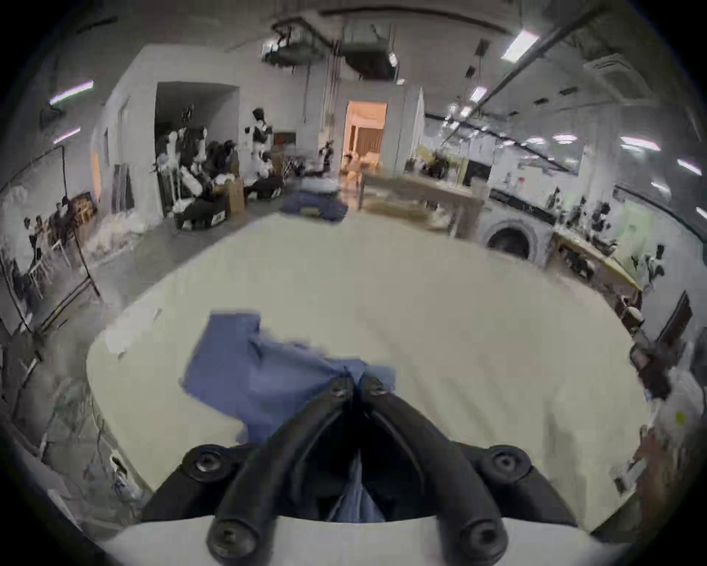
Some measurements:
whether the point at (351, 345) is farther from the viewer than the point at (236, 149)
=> No
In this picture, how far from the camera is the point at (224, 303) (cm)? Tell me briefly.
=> 38 cm or so.
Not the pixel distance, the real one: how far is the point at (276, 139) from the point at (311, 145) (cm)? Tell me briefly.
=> Around 126 cm, point to point.
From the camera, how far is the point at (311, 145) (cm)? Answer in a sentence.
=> I'd estimate 482 cm.
